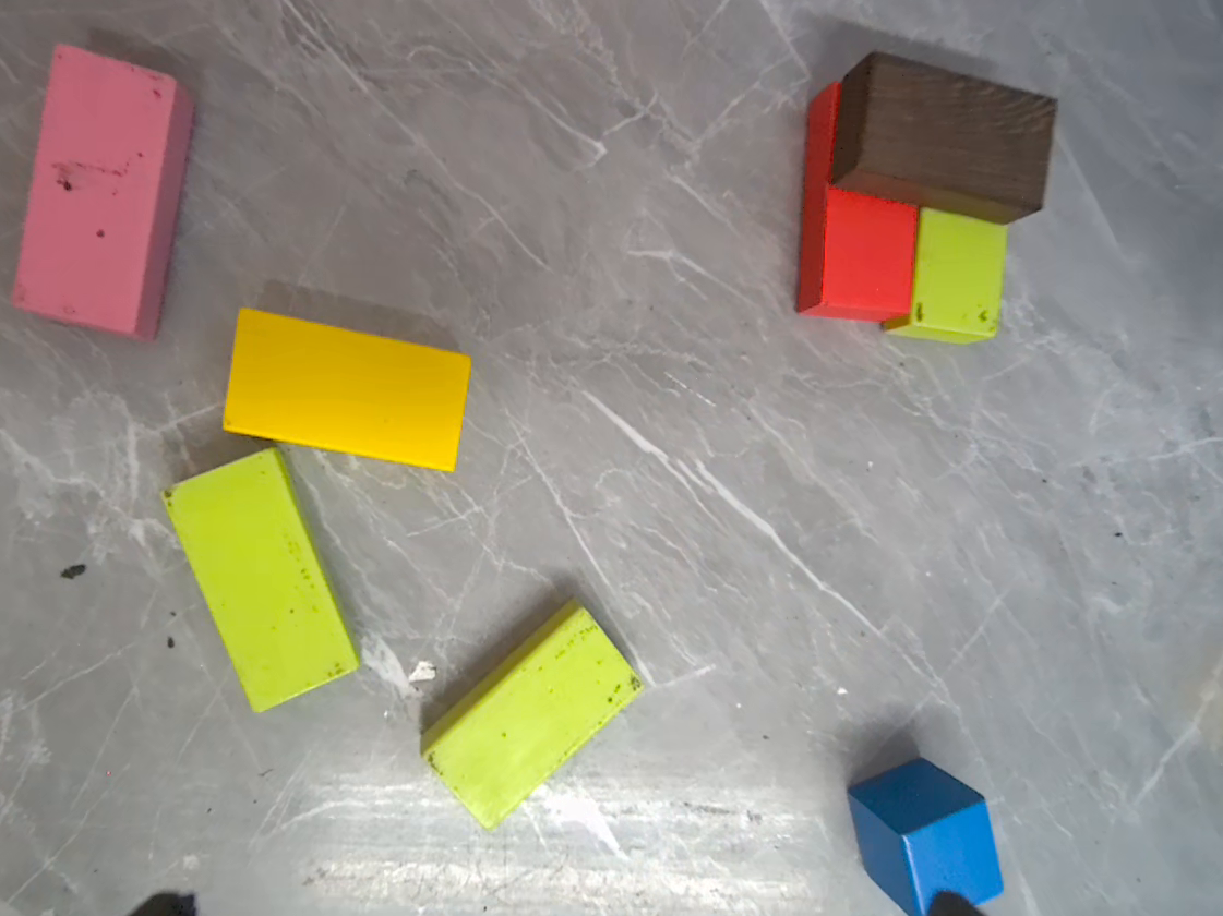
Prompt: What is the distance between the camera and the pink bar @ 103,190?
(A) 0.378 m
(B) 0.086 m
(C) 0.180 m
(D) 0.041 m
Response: (C) 0.180 m

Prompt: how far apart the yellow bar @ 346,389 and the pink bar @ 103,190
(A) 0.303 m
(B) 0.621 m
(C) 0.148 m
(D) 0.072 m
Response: (D) 0.072 m

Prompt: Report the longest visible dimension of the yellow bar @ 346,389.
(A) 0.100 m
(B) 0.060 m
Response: (B) 0.060 m

